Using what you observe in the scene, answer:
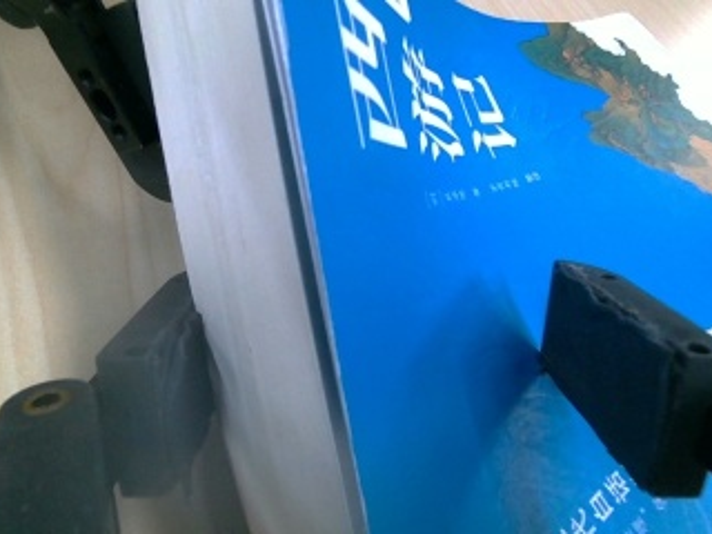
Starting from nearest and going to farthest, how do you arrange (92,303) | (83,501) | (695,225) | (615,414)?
1. (83,501)
2. (615,414)
3. (92,303)
4. (695,225)

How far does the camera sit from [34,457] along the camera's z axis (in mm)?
51

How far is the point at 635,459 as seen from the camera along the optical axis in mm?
72

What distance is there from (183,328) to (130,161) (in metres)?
0.046

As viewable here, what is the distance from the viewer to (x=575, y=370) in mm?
89

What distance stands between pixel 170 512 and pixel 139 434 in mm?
38

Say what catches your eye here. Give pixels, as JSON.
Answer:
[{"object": "blue cover", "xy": [450, 223]}]

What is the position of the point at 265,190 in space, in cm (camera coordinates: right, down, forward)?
(-1.2, -1.0, 6.3)

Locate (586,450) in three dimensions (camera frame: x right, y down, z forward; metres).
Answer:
(0.047, 0.037, 0.099)

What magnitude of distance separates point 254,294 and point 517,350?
60 millimetres

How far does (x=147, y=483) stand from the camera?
6.4cm

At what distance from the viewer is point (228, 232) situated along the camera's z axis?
0.220 ft

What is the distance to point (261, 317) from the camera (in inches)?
2.63

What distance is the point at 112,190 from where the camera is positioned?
12.8cm

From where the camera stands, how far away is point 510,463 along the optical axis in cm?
8.8

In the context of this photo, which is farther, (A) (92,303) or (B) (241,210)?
(A) (92,303)

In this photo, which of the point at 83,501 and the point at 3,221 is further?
the point at 3,221

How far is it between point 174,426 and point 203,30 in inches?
2.09
